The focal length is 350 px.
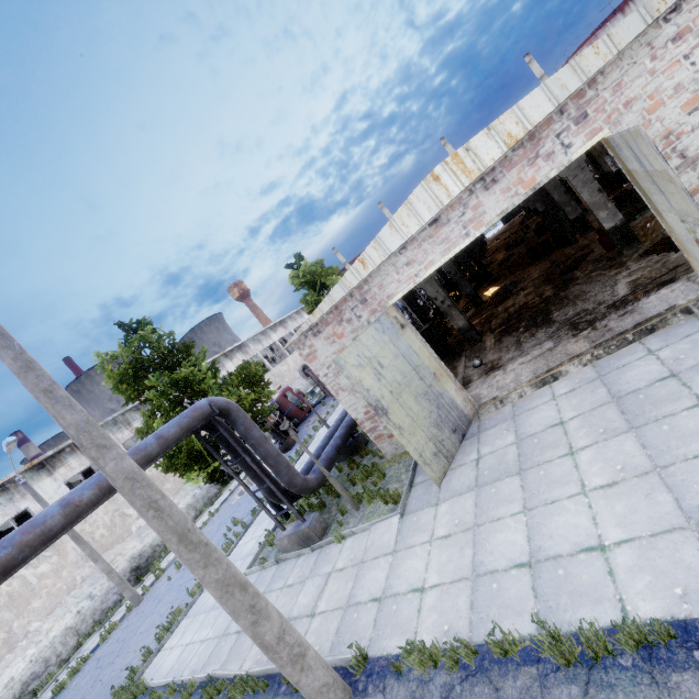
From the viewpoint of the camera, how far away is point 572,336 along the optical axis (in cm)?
973

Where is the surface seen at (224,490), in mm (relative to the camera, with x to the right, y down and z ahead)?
(-10191, 11540, 28687)

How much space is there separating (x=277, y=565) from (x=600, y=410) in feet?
32.3

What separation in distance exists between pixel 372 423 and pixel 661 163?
8.95 m

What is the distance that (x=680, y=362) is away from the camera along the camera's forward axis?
6.39 metres

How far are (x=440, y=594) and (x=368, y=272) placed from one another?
709 centimetres

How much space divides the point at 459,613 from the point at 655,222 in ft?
43.3

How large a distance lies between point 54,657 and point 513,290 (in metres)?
30.4

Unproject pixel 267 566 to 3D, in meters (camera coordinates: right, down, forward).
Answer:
(-2.61, 6.92, 11.18)

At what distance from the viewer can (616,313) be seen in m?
9.13

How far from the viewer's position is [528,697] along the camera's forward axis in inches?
153

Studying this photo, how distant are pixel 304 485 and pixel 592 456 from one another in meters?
7.83

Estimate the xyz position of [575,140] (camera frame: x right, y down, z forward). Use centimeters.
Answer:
(453, -420, 707)

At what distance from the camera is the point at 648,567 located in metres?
4.11

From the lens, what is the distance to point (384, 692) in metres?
5.07

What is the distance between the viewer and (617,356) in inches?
307

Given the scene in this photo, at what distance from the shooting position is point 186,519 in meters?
5.12

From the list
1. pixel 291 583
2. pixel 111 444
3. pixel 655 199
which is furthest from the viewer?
pixel 291 583

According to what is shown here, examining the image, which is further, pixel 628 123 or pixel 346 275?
pixel 346 275

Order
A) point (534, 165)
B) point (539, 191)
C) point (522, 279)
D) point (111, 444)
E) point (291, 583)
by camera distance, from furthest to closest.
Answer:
point (539, 191) → point (522, 279) → point (291, 583) → point (534, 165) → point (111, 444)

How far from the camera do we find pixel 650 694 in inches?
129

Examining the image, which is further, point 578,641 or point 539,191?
point 539,191

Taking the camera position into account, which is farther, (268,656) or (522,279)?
(522,279)
